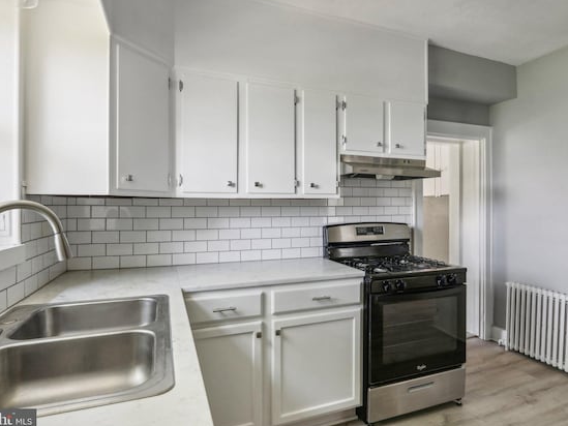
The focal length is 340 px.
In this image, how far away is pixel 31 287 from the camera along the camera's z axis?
163 centimetres

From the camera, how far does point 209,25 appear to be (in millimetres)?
2059

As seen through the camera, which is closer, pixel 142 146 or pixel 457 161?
pixel 142 146

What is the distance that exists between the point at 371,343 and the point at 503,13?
2.38 m

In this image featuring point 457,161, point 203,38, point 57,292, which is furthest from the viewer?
point 457,161

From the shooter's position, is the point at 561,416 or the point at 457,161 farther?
the point at 457,161

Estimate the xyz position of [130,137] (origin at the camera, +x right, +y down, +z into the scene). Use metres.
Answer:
(-0.79, -0.39, 1.80)

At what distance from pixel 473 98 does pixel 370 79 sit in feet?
4.55

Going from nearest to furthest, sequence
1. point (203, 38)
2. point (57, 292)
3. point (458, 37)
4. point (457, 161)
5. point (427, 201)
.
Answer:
point (57, 292) → point (203, 38) → point (458, 37) → point (457, 161) → point (427, 201)

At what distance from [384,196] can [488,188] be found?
1248 millimetres

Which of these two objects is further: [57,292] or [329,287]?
[329,287]

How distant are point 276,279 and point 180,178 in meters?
0.82

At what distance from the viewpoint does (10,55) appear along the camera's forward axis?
1527 millimetres

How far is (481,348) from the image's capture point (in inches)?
127

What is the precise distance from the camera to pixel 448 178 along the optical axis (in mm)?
3884

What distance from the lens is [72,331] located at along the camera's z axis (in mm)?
1425

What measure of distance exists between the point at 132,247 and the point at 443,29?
2.70 metres

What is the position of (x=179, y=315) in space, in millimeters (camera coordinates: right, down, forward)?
(-389, 384, 1296)

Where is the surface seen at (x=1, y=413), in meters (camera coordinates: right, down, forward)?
(-0.53, 0.38, 0.67)

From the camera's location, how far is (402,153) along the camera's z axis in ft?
8.47

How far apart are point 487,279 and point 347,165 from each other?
2137 mm

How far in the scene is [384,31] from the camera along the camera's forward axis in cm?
248

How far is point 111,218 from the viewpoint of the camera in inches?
87.9
